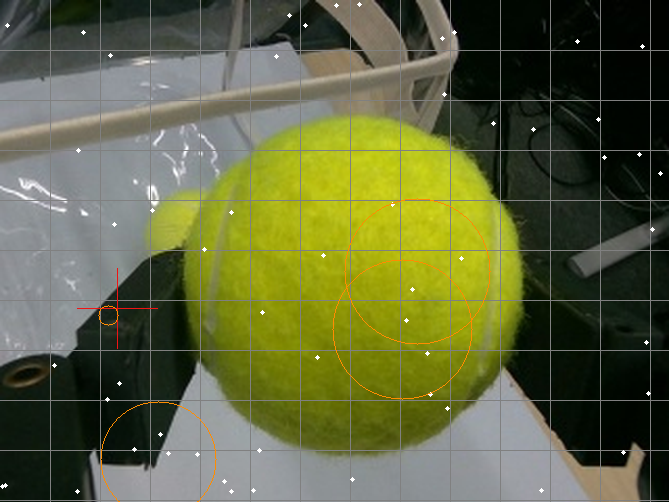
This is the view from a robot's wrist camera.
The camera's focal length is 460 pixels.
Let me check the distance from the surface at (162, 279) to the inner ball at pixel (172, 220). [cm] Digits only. 21.8
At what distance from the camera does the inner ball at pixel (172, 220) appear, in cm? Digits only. 28.5
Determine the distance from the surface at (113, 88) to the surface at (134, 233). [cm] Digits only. 14.7
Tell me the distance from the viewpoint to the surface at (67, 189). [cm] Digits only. 33.7
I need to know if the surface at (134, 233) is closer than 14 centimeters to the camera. no
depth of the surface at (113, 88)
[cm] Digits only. 38.9
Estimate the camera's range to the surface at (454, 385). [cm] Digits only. 7.1
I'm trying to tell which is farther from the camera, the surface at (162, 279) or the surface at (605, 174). surface at (605, 174)
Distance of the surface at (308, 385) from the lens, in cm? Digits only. 7.0
